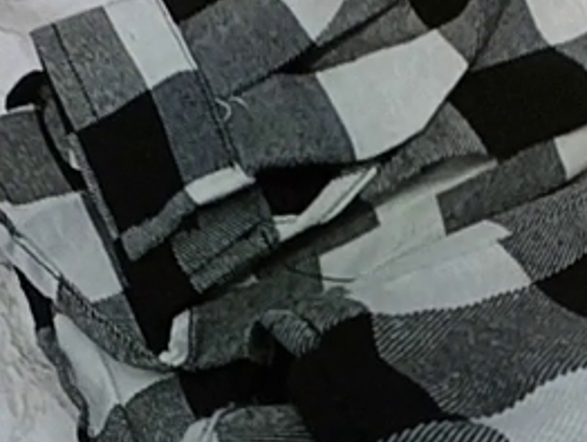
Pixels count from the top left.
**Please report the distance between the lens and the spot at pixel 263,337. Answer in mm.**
196

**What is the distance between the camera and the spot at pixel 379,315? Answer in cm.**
18.1

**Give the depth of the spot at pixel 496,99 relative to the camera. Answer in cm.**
21.7

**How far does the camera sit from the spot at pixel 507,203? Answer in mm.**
210

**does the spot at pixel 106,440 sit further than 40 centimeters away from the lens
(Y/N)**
N

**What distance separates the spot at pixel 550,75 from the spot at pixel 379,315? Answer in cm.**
9.1

